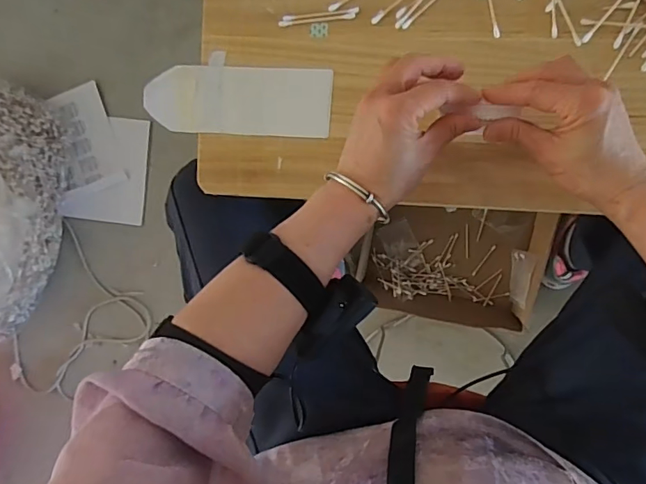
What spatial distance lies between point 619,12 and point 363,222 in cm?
29.6

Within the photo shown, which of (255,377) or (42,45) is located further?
(42,45)

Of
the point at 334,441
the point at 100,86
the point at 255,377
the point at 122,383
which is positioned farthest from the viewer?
the point at 100,86

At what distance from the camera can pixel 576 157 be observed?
1.104 ft

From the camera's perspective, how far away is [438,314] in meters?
0.919

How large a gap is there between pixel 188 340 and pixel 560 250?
0.688m

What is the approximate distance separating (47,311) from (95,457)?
989 millimetres

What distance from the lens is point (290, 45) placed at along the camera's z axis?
473 mm

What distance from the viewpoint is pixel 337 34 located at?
18.25 inches

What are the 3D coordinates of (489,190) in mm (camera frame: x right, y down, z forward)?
(156, -49, 451)

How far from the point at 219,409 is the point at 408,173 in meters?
0.207

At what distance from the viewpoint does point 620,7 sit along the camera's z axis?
406 mm

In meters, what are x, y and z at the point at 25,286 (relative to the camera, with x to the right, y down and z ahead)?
(-0.594, 0.090, 1.035)

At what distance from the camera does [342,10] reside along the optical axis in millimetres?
460

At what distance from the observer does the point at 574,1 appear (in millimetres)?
413

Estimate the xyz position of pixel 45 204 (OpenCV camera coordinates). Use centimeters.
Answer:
(-55.4, -7.6, 103.2)

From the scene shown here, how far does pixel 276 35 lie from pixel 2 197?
717mm

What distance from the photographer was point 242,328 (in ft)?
1.101

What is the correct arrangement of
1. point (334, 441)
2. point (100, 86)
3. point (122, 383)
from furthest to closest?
point (100, 86) > point (334, 441) > point (122, 383)

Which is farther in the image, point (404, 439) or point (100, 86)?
point (100, 86)

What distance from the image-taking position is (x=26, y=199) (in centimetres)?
97.7

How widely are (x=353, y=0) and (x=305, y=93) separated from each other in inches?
3.79

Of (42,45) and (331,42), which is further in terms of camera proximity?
(42,45)
